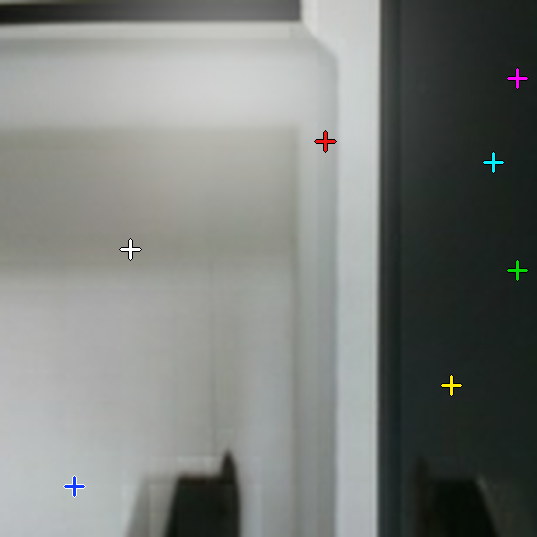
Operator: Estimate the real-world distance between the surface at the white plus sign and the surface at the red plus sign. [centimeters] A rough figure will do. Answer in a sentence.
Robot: The distance from the surface at the white plus sign to the surface at the red plus sign is 6 centimetres.
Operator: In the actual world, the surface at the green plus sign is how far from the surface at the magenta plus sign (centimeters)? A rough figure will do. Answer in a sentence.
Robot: Taking depth into account, the surface at the green plus sign and the surface at the magenta plus sign are 4 centimetres apart.
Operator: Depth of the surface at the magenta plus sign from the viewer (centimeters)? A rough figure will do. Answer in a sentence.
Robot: In camera coordinates, the surface at the magenta plus sign has a depth of 17 centimetres.
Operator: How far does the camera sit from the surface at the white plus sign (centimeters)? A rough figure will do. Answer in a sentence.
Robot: In this image, the depth of the surface at the white plus sign is roughly 15 centimetres.
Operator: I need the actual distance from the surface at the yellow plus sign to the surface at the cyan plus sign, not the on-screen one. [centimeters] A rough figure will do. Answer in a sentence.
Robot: A straight line from the surface at the yellow plus sign to the surface at the cyan plus sign would be 4 centimetres long.
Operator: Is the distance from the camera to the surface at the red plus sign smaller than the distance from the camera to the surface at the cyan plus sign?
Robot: Yes
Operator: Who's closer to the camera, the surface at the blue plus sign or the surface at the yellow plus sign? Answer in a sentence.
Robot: Of the surface at the blue plus sign and the surface at the yellow plus sign, the shallower in depth is the surface at the blue plus sign.
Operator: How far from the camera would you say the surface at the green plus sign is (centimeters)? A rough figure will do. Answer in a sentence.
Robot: In this image, the depth of the surface at the green plus sign is roughly 18 centimetres.
